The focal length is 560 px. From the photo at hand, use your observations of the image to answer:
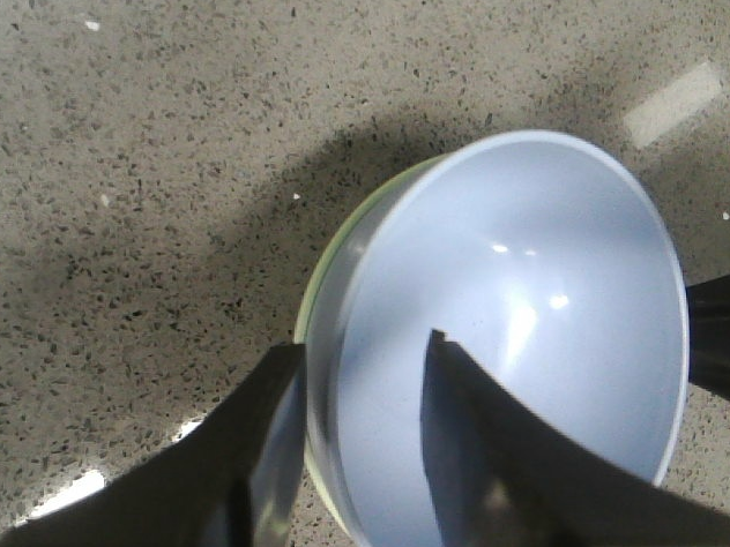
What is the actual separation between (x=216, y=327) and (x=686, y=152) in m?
0.230

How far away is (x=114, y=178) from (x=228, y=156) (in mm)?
38

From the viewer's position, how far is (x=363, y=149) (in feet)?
0.715

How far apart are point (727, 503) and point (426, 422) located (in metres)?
0.239

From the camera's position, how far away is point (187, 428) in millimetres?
197

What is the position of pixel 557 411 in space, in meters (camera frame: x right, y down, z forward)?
(0.072, 0.051, 0.215)

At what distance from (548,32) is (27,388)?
9.57 inches

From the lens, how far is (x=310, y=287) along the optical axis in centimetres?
16.5

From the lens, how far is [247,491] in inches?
2.87

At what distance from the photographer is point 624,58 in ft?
0.851

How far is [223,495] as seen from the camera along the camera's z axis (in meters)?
0.067

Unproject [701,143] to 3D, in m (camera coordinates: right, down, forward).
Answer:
(0.163, -0.063, 0.273)

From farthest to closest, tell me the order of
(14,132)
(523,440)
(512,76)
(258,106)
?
(512,76) > (258,106) > (14,132) > (523,440)

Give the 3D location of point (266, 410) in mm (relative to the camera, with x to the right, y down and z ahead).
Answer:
(-15, 21, 88)

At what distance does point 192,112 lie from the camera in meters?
0.198

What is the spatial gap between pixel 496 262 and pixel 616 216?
47 millimetres

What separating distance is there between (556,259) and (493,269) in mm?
23

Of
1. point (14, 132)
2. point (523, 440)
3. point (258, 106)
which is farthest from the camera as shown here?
point (258, 106)

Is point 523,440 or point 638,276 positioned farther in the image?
point 638,276

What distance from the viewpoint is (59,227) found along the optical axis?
0.184 meters

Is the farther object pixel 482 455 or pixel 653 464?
pixel 653 464

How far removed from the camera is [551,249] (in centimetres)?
20.7

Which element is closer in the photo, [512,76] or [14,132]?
[14,132]
